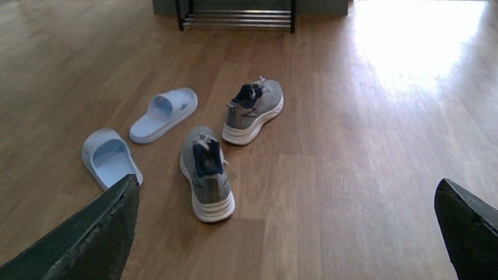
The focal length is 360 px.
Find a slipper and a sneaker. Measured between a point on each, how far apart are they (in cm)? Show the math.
Slipper: at (170, 108), depth ~ 97.8 cm
Sneaker: at (259, 100), depth ~ 93.5 cm
Offset across the image ~ 24.6 cm
Depth offset = 97.8 - 93.5 = 4.3 cm
Total distance = sqrt(offset across the image**2 + depth offset**2) = sqrt(24.6**2 + 4.3**2) = 25.0 cm
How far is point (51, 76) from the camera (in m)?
1.213
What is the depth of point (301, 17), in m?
1.698
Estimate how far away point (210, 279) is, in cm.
60.7
